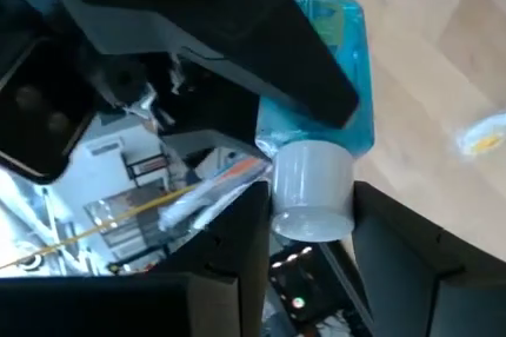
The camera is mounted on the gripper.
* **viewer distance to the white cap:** 0.096 m
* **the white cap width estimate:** 0.020 m
